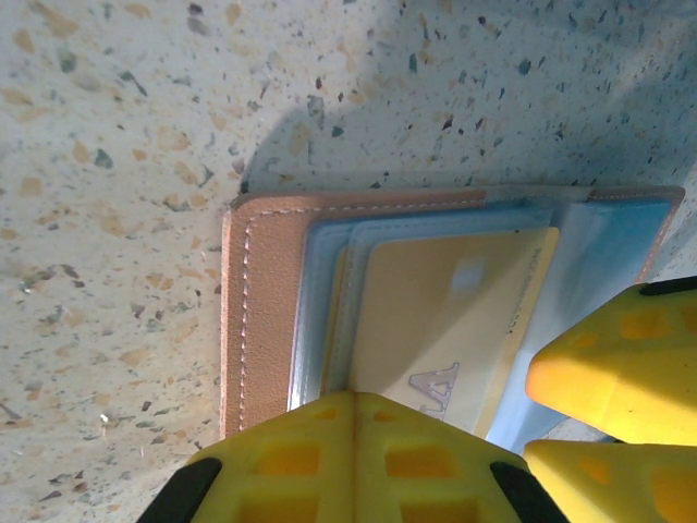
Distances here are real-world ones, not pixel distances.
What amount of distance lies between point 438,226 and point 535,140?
0.037 m

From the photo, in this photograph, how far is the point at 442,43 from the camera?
78mm

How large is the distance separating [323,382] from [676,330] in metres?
0.083

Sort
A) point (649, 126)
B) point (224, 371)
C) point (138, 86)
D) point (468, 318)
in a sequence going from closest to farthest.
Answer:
1. point (138, 86)
2. point (224, 371)
3. point (468, 318)
4. point (649, 126)

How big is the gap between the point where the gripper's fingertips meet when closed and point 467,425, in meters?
0.051

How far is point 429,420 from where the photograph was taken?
0.077 m

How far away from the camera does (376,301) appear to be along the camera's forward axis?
0.089 meters

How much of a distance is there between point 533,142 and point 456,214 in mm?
29

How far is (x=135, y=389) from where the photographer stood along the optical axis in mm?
76

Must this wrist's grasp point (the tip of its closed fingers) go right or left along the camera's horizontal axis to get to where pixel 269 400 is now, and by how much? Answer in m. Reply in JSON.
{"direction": "left", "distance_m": 0.018}

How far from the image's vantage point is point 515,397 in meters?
0.136

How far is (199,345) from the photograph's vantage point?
0.258 feet

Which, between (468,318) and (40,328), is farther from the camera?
(468,318)

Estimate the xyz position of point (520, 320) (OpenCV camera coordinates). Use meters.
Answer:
(0.049, 0.017, 0.120)

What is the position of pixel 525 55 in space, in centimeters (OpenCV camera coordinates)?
(3.8, -4.4, 9.0)

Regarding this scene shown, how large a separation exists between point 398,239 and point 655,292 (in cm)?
7.5

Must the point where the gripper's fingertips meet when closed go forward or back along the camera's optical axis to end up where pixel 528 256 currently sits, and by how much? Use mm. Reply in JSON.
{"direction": "forward", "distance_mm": 19}

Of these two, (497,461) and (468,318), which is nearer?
(497,461)

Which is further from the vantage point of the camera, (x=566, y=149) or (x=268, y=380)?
(x=566, y=149)

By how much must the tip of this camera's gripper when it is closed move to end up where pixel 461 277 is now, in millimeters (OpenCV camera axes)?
(25, -30, 7)

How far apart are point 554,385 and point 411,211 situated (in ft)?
0.206

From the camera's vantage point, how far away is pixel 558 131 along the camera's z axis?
0.107 meters

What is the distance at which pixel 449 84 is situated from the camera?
8.3 cm

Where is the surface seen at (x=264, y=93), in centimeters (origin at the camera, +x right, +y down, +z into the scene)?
(-1.3, -2.6, 6.5)

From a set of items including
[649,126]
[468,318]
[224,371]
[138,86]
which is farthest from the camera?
[649,126]

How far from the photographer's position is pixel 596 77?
0.345 feet

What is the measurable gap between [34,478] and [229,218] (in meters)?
0.057
